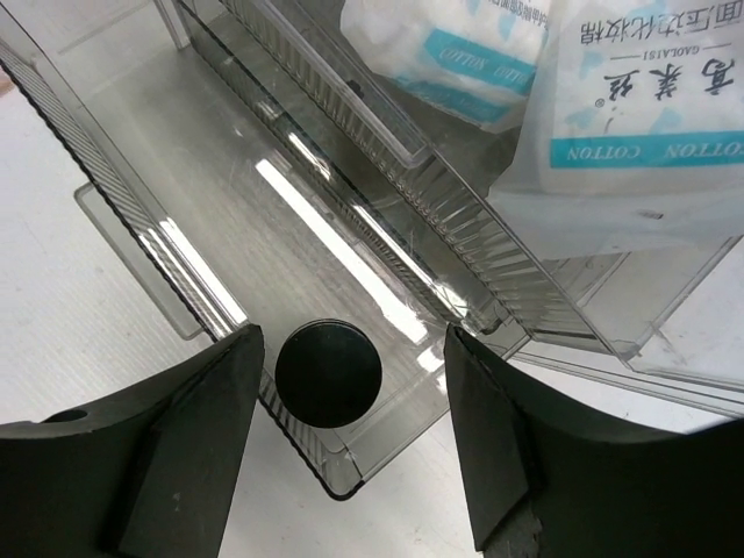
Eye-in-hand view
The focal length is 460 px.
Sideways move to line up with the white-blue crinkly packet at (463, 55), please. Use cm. 3.2 right
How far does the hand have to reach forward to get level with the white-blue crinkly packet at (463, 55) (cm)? 5.0
